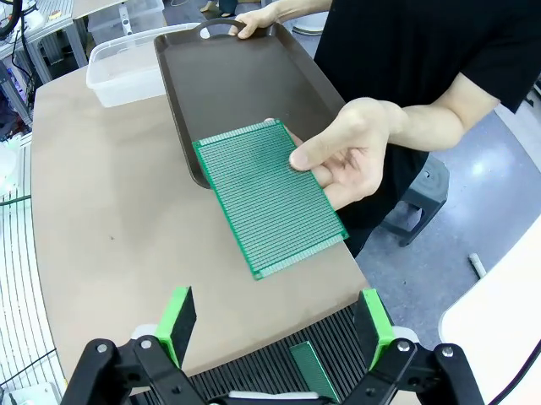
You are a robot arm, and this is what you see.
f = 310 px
proximity winner pixel x=529, y=149 vs pixel x=386, y=26	pixel x=386, y=26
pixel x=418, y=189 z-depth (feet)	4.1
viewer distance to pixel x=357, y=80 (feet)	1.7
camera depth of pixel x=495, y=125 (feet)	7.2
3D distance between pixel x=529, y=149 and pixel x=495, y=125 (feet)	1.4
